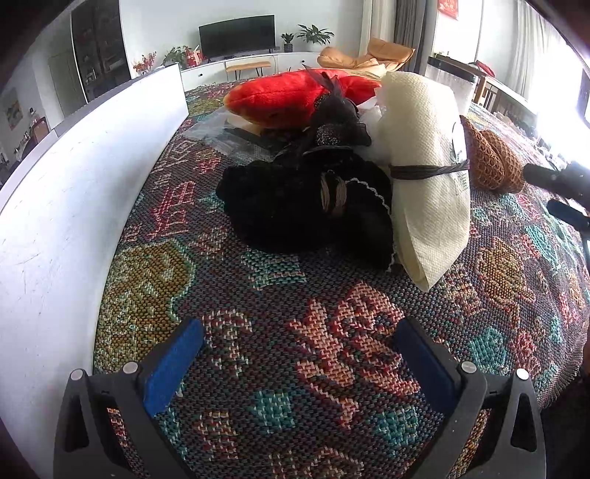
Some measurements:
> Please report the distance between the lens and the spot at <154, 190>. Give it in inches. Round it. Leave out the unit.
7
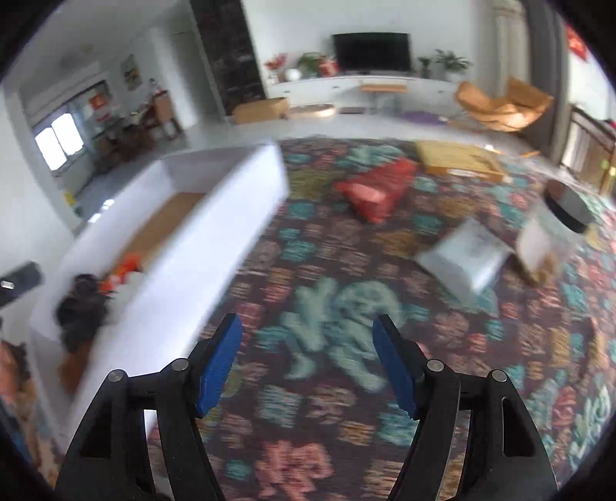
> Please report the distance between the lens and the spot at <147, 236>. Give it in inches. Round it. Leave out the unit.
15
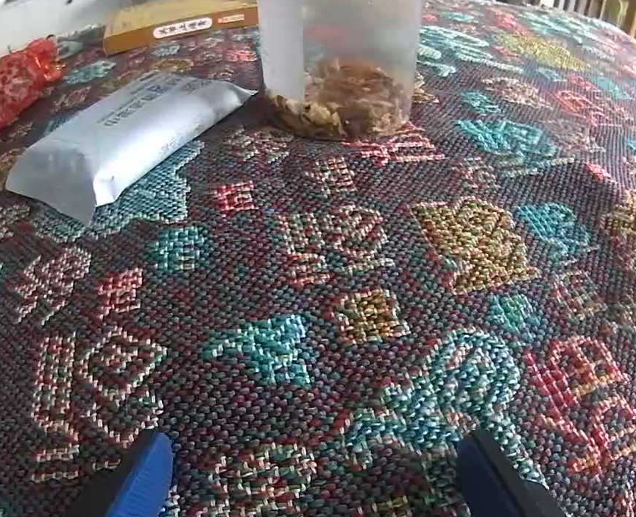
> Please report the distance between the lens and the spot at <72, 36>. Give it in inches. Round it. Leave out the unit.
17
